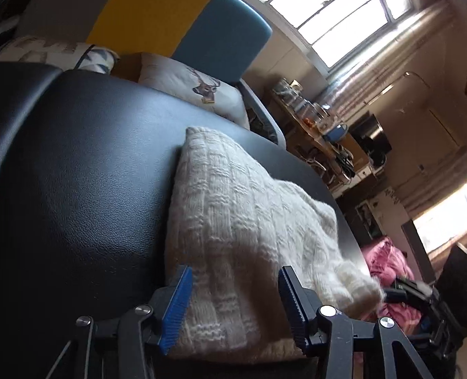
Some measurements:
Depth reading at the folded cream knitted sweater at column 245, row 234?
14.0 cm.
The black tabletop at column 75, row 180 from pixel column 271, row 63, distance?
141.0 cm.
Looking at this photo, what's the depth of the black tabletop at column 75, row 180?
17.5 cm.
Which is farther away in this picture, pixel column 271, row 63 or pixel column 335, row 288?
Pixel column 271, row 63.
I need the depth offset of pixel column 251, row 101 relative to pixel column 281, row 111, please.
-56.0 cm.
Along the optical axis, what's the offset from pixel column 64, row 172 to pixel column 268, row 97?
123.0 cm.
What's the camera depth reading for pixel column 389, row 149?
216.6 cm.
